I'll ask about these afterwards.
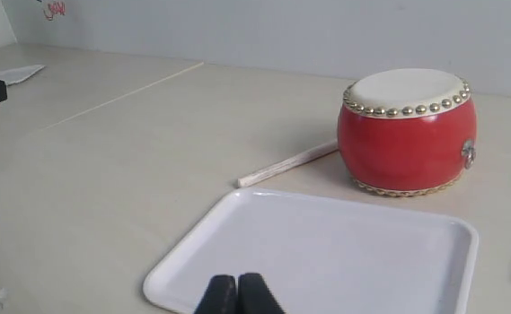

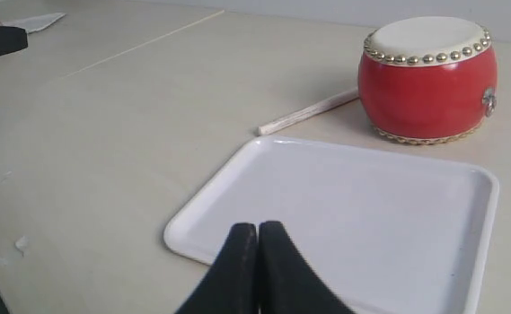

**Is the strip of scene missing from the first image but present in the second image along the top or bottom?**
Bottom

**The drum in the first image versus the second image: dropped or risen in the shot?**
Dropped

